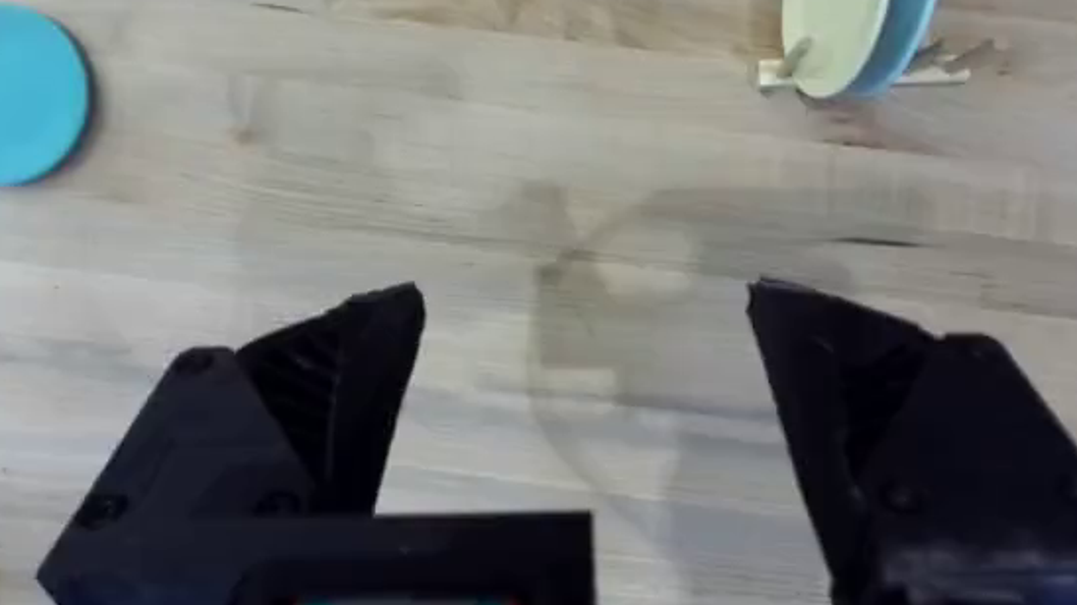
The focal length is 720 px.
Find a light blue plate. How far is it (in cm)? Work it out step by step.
Pixel: (14, 69)
Opposite edges: (16, 6), (16, 183)
Size in the image = 183 − 6 = 177 px
Physical size ≈ 11.2 cm
Distance from the camera = focal length × physical size ÷ size in the image = 720 × 11.2 ÷ 177 = 45.6 cm
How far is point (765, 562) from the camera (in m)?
0.45
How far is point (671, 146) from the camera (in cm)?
45.2
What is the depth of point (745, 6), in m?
0.45
